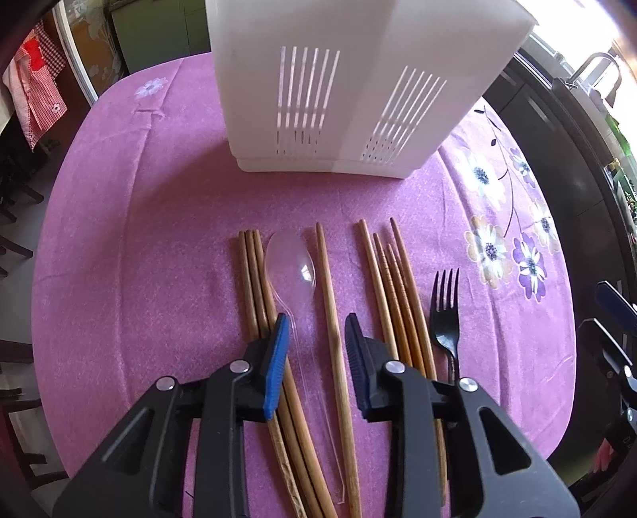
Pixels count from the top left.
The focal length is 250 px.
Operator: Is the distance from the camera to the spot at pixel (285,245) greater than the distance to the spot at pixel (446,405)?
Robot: Yes
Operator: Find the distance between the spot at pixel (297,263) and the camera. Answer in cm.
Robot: Around 14.5 centimeters.
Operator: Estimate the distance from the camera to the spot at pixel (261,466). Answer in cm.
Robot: Somewhere near 10.6 centimeters.
